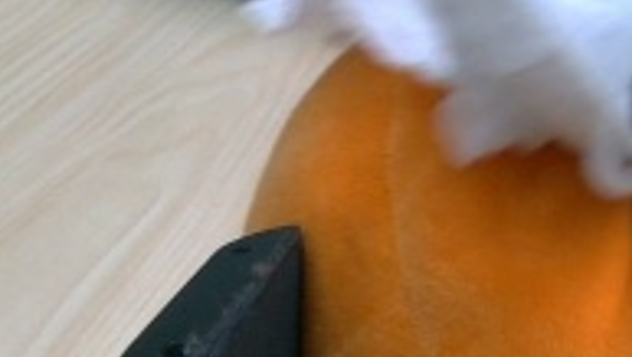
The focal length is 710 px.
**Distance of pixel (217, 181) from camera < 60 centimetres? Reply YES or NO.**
YES

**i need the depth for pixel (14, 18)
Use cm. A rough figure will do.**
30 centimetres

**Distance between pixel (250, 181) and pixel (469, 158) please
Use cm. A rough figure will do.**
15 centimetres

